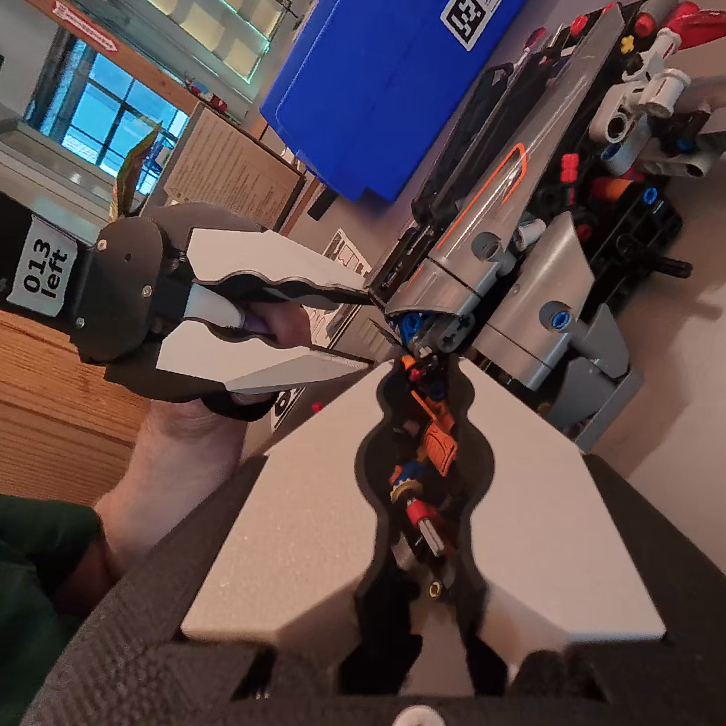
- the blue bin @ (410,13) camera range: 33.6cm
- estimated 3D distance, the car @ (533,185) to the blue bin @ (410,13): 26.9cm
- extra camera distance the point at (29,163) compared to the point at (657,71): 465.5cm
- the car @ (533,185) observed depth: 13.4cm
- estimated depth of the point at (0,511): 37.6cm
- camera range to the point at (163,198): 64.3cm
